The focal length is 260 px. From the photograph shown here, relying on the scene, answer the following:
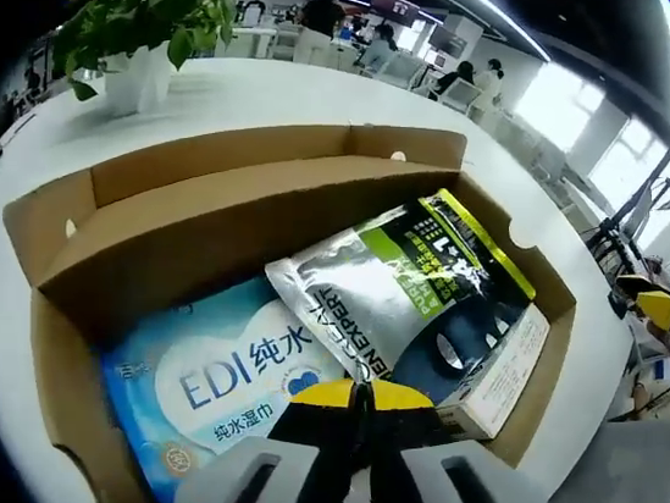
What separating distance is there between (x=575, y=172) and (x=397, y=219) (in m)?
4.73

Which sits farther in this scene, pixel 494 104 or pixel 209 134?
pixel 494 104

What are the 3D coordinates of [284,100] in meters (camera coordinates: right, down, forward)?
(-0.105, -0.293, 0.434)

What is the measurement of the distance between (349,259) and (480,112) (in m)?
3.74

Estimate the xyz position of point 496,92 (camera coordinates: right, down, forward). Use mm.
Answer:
(1971, -2086, 2335)

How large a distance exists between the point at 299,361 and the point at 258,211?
7.5cm

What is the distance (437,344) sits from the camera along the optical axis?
0.13 metres

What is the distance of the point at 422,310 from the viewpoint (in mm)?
139

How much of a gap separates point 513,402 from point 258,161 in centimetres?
28.5

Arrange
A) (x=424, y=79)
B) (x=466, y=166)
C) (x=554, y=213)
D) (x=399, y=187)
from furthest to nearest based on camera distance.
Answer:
(x=424, y=79), (x=554, y=213), (x=466, y=166), (x=399, y=187)

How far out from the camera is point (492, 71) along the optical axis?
7.038 feet

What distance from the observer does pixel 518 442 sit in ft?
0.22

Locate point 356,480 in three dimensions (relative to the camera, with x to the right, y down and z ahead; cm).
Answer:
(0.8, 13.8, 10.9)

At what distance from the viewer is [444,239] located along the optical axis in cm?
17.1

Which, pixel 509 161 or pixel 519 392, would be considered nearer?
pixel 519 392

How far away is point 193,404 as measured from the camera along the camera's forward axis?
9.4cm

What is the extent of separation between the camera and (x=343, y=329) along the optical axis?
0.417 feet

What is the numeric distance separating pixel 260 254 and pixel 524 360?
167 mm

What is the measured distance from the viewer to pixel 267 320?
12.9cm

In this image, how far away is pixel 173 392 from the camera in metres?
0.09

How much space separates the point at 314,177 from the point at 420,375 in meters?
0.12

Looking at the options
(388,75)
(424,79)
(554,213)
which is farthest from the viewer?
(424,79)

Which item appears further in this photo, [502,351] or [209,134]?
[209,134]
